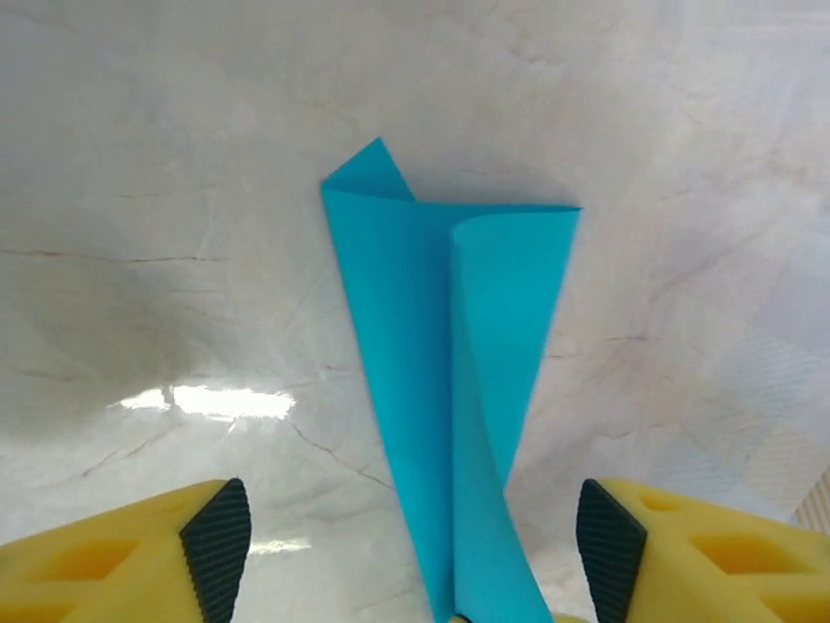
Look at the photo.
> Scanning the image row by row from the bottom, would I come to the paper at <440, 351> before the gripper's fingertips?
No.
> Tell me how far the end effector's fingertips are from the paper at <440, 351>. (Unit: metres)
Close to 0.053 metres.
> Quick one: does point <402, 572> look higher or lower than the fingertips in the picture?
In the picture, point <402, 572> appears lower than the fingertips.
